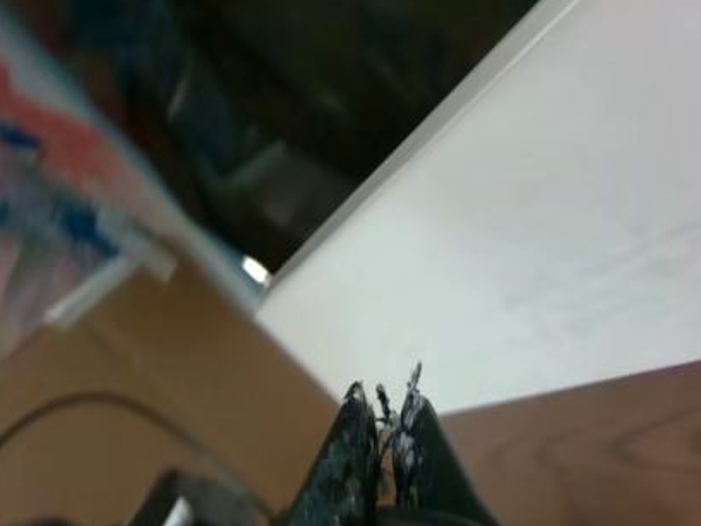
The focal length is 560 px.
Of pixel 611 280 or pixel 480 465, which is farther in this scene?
pixel 480 465

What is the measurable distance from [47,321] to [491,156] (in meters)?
0.883

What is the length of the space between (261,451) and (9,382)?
465mm

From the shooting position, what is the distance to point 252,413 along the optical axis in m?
1.141

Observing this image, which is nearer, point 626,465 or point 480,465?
point 626,465

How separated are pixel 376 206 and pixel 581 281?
10.73 inches

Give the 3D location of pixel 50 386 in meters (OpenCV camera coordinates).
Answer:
(-0.532, 0.219, 1.017)

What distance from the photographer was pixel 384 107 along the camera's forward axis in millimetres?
1578

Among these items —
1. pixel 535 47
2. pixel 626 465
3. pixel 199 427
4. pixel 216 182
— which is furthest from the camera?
pixel 216 182

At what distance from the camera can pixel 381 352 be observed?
0.965m

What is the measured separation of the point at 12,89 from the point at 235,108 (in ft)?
1.536

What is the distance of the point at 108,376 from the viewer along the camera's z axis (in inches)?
41.76

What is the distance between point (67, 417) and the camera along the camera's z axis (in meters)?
1.013

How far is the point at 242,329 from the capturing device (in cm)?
119.0

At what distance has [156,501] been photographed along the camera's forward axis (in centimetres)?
33.3

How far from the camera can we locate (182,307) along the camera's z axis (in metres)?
1.157

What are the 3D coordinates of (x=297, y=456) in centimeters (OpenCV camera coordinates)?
(-10.6, 39.2, 114.7)

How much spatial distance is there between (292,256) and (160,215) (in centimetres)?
32.6

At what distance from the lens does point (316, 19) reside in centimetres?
158.7

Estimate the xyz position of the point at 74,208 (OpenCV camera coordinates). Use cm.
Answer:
(-55.6, -11.2, 114.2)

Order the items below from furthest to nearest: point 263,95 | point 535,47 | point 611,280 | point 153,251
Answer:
1. point 263,95
2. point 153,251
3. point 611,280
4. point 535,47

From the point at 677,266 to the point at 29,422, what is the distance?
1.021 metres
